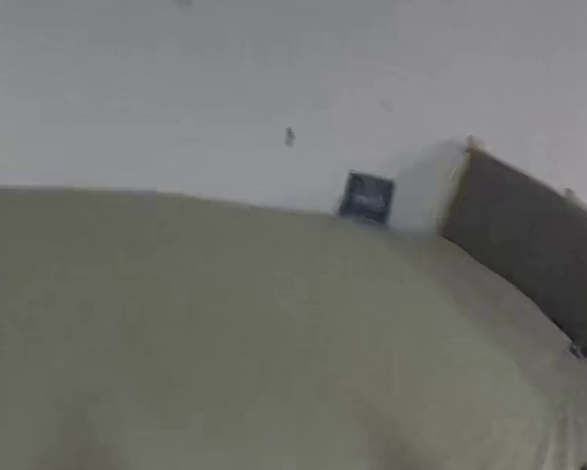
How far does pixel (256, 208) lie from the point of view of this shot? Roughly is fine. 106 cm.
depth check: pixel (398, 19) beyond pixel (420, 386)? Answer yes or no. Yes.
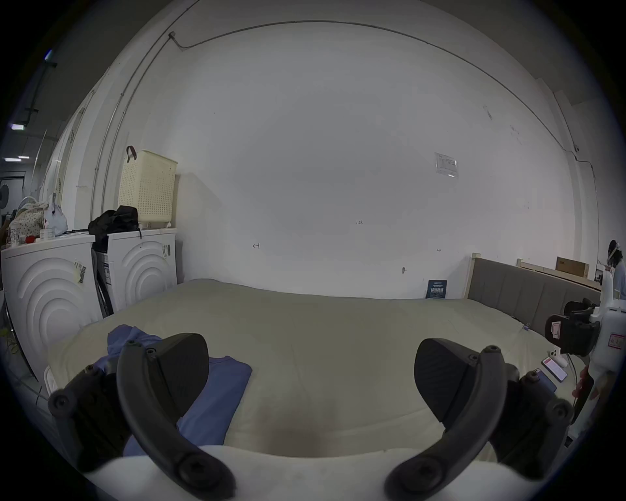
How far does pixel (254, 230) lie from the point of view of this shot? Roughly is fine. 114 cm.
